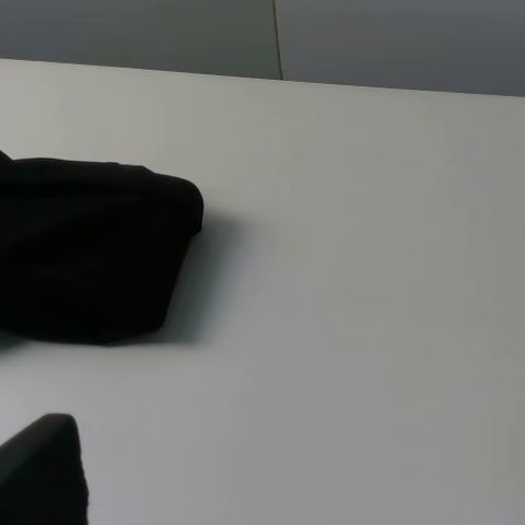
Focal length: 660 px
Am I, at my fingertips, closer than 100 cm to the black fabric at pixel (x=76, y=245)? yes
